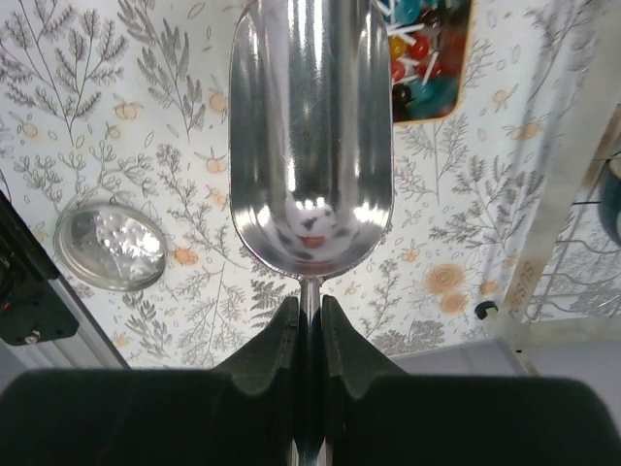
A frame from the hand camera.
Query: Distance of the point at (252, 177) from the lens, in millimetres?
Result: Approximately 126 mm.
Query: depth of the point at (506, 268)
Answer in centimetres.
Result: Somewhere near 38.3 cm.
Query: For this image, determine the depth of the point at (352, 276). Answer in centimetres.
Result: 36.7 cm from the camera.
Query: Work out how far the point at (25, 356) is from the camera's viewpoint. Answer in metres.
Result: 0.386 m, roughly.
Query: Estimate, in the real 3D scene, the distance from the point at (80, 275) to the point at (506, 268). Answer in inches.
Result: About 15.7 in apart.
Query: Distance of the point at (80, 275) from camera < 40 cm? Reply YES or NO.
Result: YES.
